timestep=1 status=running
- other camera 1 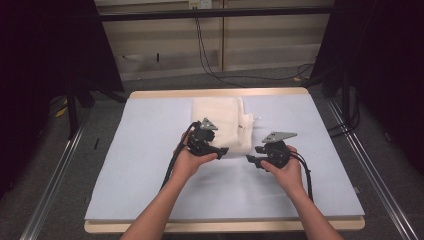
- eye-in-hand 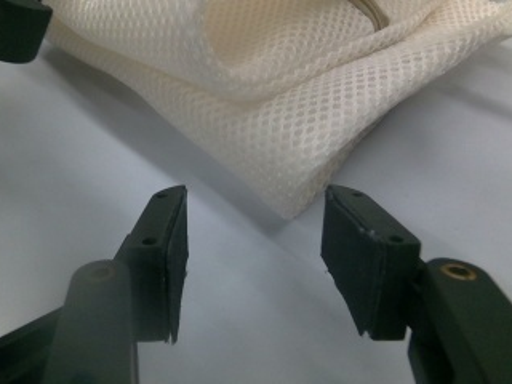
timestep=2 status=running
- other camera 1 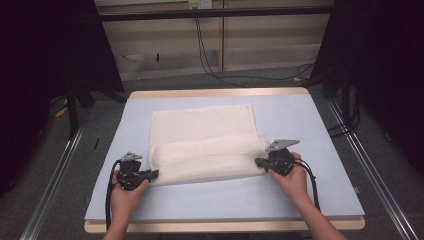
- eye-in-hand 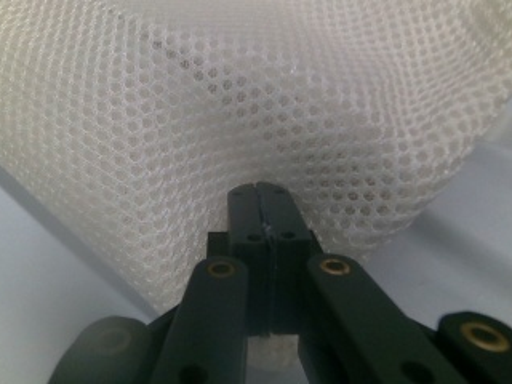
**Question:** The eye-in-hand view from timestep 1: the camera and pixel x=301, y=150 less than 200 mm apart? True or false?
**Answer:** True.

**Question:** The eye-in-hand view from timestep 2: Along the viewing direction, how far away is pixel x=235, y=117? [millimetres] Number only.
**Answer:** 112

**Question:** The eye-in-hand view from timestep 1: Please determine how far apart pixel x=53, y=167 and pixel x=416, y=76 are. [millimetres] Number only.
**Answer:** 166

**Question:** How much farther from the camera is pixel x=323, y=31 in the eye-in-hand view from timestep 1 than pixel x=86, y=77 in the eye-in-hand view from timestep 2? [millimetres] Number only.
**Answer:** 30

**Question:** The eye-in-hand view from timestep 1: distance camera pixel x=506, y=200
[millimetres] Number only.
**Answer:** 149

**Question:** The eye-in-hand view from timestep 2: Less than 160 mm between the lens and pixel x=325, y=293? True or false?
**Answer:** True.

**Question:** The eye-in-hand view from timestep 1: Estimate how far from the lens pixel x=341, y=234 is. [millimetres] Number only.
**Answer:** 84

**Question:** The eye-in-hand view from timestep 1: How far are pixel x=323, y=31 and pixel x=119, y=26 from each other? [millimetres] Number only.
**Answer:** 83

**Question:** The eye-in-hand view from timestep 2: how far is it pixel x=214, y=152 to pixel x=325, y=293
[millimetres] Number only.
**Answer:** 70

